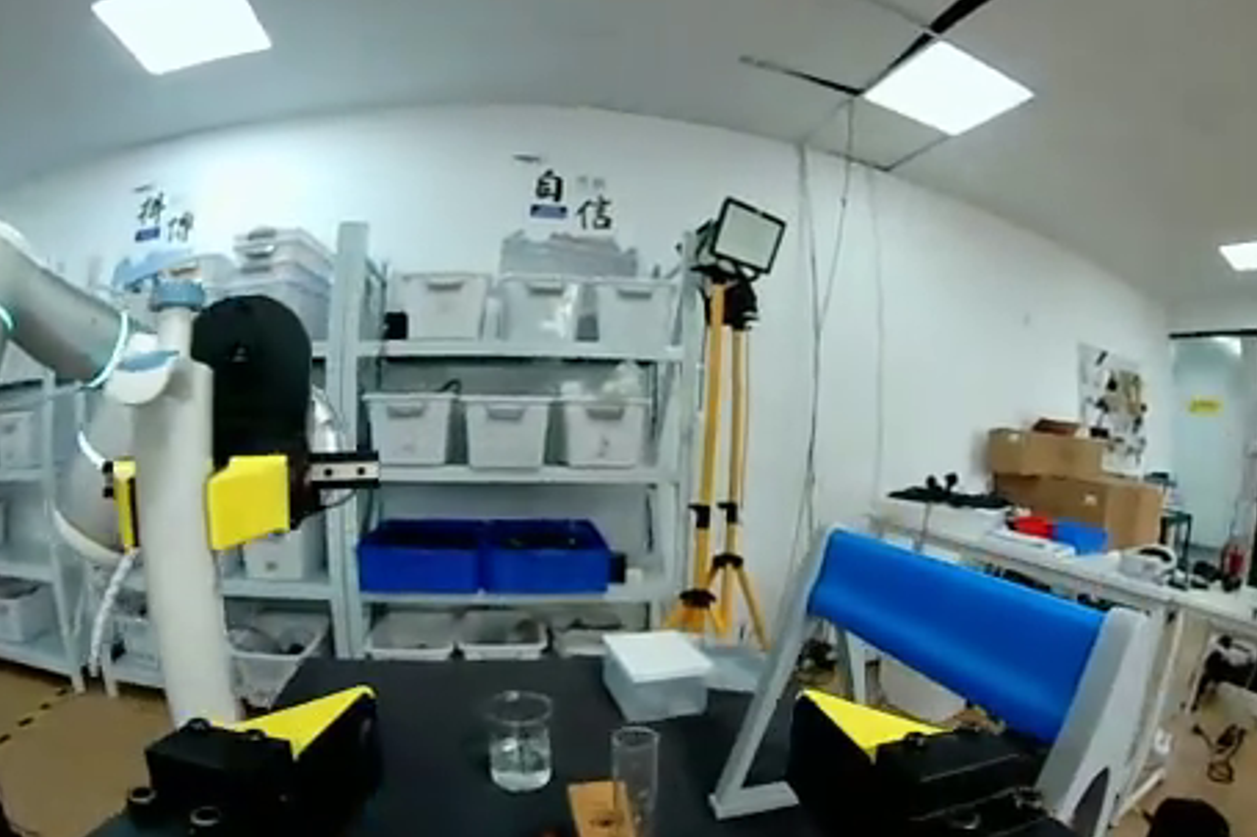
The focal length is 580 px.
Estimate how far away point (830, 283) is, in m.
2.605
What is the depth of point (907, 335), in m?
2.717
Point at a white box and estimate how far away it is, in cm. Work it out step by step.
Location: (506, 426)
Edge pixels: (468, 432), (545, 432)
Size in pixels = 545 - 468 = 77 px
Actual size ~ 24.5 cm
Distance from the camera = focal length * actual size / size in pixels = 580 * 24.5 / 77 = 184.5 cm
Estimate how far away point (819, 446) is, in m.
2.684
